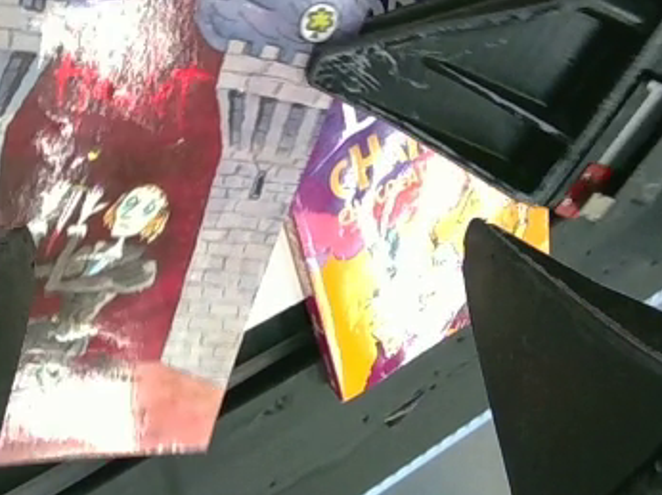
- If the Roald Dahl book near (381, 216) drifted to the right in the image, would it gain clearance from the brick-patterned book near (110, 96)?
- Yes
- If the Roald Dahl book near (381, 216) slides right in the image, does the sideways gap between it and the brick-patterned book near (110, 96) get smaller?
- No
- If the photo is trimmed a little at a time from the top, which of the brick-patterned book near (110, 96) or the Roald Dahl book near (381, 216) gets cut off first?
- The brick-patterned book
